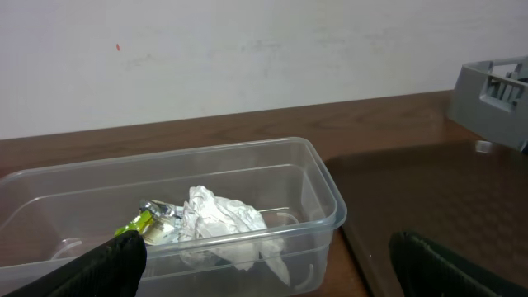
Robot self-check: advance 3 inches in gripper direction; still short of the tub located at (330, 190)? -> yes
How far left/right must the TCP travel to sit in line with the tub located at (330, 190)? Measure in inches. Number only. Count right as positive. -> 2.1
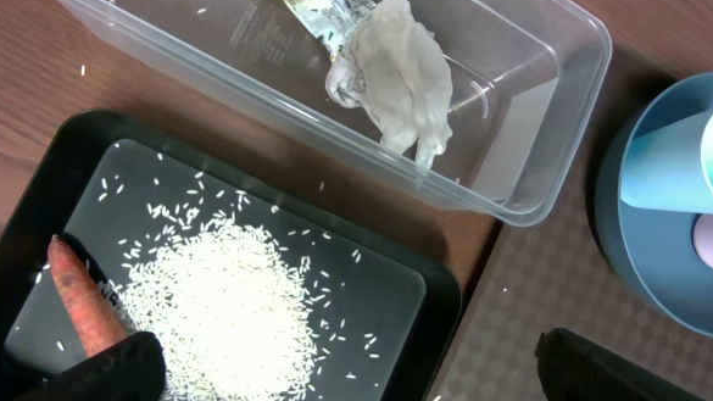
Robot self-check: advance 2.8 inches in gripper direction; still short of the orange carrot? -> yes
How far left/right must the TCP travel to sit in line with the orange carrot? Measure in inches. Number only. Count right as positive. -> -6.4
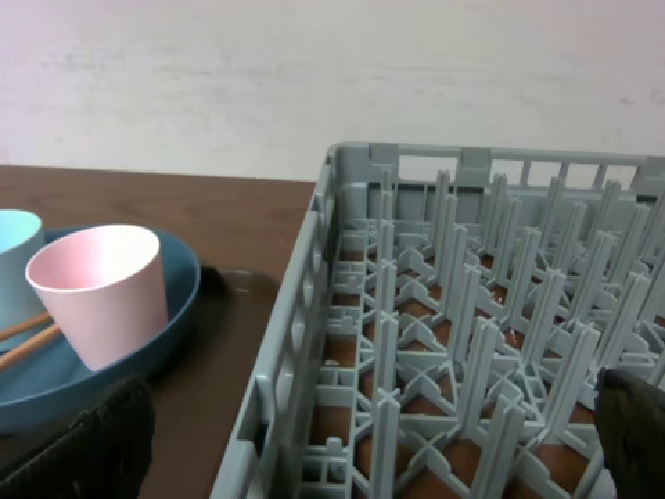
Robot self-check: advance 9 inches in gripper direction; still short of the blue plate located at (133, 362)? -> no
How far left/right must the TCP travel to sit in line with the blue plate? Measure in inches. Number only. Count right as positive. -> -5.7
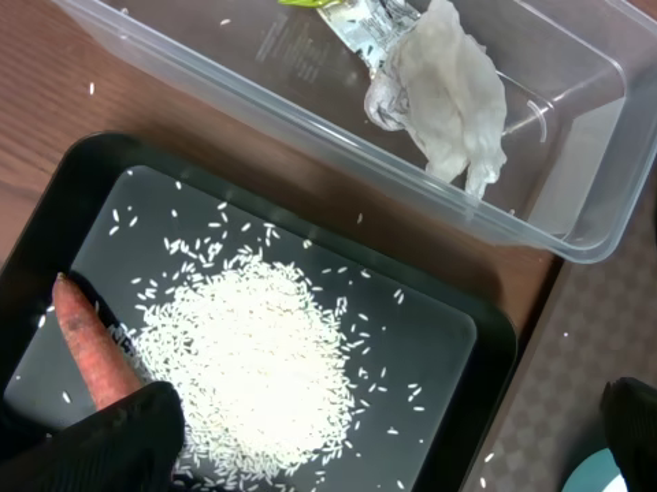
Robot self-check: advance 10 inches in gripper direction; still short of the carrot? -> no
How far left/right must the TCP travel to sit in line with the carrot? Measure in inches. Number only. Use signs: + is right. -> -6.5
